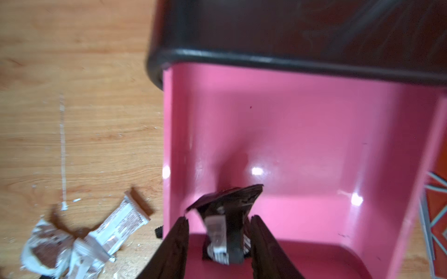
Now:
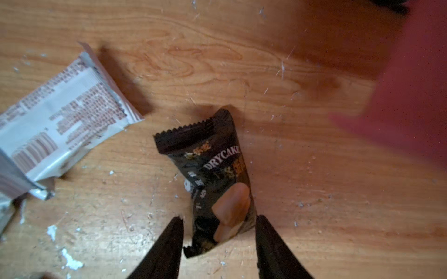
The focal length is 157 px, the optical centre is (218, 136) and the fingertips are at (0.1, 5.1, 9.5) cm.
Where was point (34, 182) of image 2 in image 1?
[110, 255]
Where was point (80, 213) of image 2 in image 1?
[126, 266]
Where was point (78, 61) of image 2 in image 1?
[124, 200]
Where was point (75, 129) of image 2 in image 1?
[124, 230]
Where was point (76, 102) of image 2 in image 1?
[124, 219]
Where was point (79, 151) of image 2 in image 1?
[126, 238]
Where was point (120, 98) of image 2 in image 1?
[140, 214]
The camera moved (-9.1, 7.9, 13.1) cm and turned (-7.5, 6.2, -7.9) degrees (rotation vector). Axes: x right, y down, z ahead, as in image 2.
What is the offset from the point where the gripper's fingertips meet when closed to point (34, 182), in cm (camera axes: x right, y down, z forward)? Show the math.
In image 1: (110, 255)
Lens distortion: small
Without the rotation = (110, 255) rotated by (7.5, -6.2, 7.9) degrees = (79, 217)
Parallax in x = 79 − 34 = 45 px
Pixels from centre = 79 − 218 = -139 px
Depth = (focal length × move right − pixels from centre × move ahead) ÷ parallax = (157 × (-9.1) − (-139) × 13.1) ÷ 45 = (-1428.7 − (-1820.9)) ÷ 45 = 392.2 ÷ 45 = 8.7 cm
Right of the camera = (x − centre x) × depth ÷ focal length = (34 − 218) × 8.7 ÷ 157 = -10.2 cm
Down from the camera = (y − centre y) × depth ÷ focal length = (182 − 136) × 8.7 ÷ 157 = 2.5 cm
Offset = (right, down, depth) − fingertips = (-10.2, 2.5, 8.7) − (0.1, 5.1, 9.5) = (-10.3, -2.6, -0.8) cm
If I closed now, would that point be between the fingertips? no
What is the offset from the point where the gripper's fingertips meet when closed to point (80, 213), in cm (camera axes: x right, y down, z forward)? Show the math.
In image 1: (126, 266)
Lens distortion: small
Without the rotation = (126, 266) rotated by (7.5, -6.2, 7.9) degrees = (96, 228)
Parallax in x = 96 − 80 = 16 px
Pixels from centre = 96 − 218 = -122 px
Depth = (focal length × move right − pixels from centre × move ahead) ÷ parallax = (157 × (-9.1) − (-122) × 13.1) ÷ 16 = (-1428.7 − (-1598.2)) ÷ 16 = 169.5 ÷ 16 = 10.6 cm
Right of the camera ≈ -9.4 cm
Down from the camera ≈ 4.9 cm
Offset = (right, down, depth) − fingertips = (-9.4, 4.9, 10.6) − (0.1, 5.1, 9.5) = (-9.5, -0.2, 1.1) cm
If I closed now, would that point be between the fingertips? no
